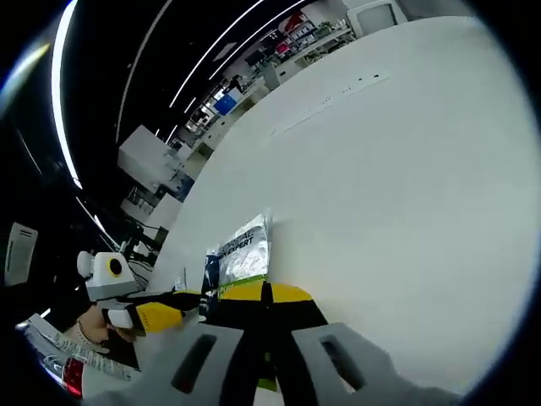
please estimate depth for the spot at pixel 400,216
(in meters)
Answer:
0.089 meters
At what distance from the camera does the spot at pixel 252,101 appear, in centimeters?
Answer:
253.1 centimeters
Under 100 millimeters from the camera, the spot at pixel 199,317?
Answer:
No
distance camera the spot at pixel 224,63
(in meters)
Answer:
3.922 meters
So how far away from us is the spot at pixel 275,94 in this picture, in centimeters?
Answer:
63.0 centimeters
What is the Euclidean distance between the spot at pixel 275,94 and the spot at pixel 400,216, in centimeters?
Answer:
70.5 centimeters
